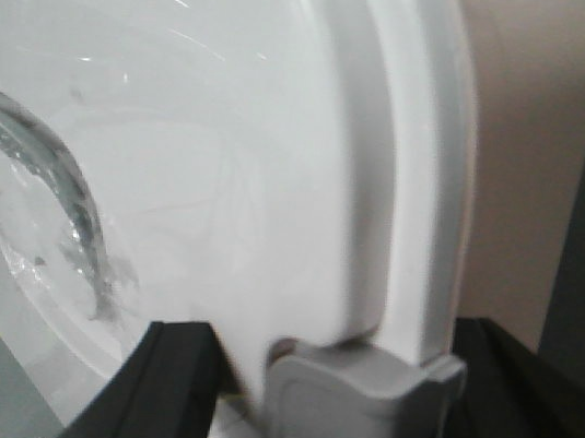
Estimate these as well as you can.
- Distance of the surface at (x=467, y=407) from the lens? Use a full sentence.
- The surface at (x=467, y=407) appears at a camera distance of 81 millimeters.
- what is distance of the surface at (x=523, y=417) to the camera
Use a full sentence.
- The surface at (x=523, y=417) sits 80 millimeters from the camera.
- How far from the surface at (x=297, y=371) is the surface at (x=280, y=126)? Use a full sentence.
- In the real scene, the surface at (x=280, y=126) and the surface at (x=297, y=371) are separated by 38 millimeters, point to point.
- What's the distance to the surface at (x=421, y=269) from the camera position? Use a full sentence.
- Relative to the camera, the surface at (x=421, y=269) sits at a depth of 78 millimeters.
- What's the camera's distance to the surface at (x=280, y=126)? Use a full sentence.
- The camera is separated from the surface at (x=280, y=126) by 80 millimeters.
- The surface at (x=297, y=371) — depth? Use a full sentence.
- The depth at the surface at (x=297, y=371) is 85 millimeters.
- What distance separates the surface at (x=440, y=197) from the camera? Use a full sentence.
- From the viewpoint of this photo, the surface at (x=440, y=197) is 75 millimeters away.
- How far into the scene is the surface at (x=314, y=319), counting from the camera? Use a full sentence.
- The surface at (x=314, y=319) is at a depth of 85 millimeters.
